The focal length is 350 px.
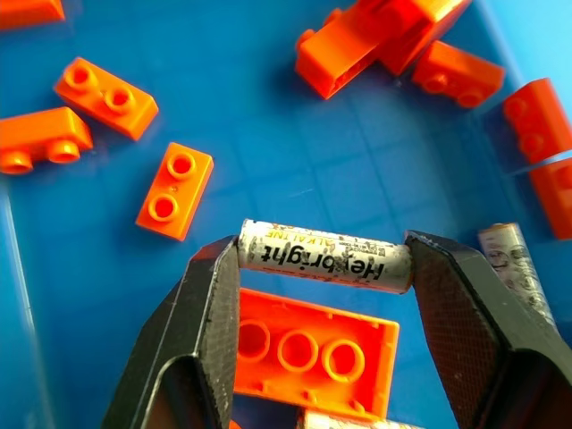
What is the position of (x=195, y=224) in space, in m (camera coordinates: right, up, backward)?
(-0.031, -0.004, -0.125)

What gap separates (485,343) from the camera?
0.062 meters

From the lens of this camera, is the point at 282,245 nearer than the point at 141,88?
Yes

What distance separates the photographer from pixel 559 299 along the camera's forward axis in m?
0.138

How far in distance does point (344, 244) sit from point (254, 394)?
0.053 metres

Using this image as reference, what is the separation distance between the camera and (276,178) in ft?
0.439

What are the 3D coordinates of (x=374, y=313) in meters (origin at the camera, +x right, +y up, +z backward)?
(0.033, -0.036, -0.127)

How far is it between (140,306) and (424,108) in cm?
13.3

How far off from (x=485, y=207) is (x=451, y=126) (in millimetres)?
36

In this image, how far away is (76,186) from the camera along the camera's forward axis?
123 millimetres

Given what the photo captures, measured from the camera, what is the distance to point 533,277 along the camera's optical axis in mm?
123

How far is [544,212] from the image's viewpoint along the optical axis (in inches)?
5.69

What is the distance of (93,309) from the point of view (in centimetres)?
11.6

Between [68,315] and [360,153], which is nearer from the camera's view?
[68,315]

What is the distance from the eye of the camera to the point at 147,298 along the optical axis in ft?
0.388

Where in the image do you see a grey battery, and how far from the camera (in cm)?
[324, 258], 9.9 cm

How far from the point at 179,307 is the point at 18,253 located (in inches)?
3.27
